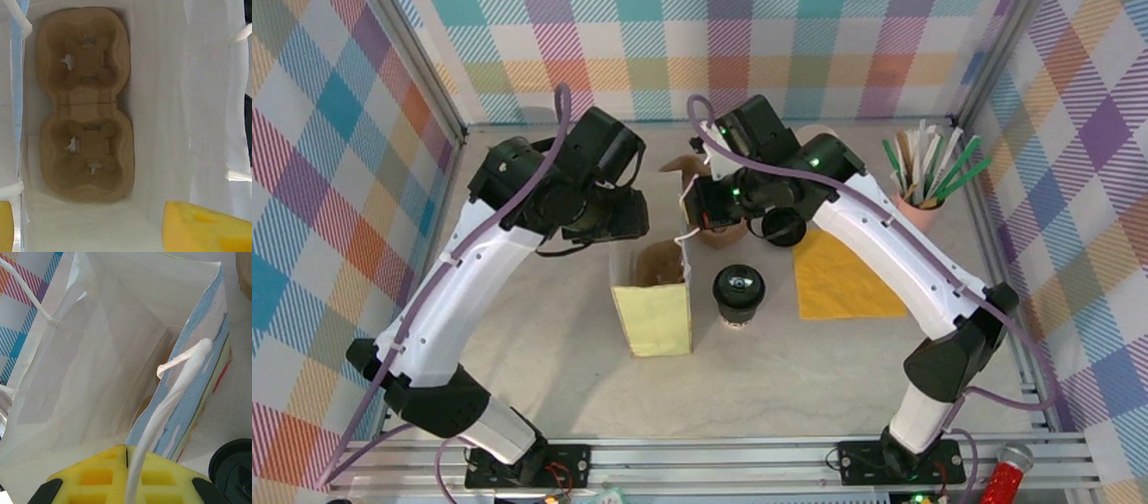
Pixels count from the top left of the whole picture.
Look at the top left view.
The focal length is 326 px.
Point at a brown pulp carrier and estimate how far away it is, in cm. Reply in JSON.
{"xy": [83, 103], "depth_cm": 35.6}
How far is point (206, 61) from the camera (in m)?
0.191
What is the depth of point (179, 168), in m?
0.231
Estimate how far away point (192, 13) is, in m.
0.200
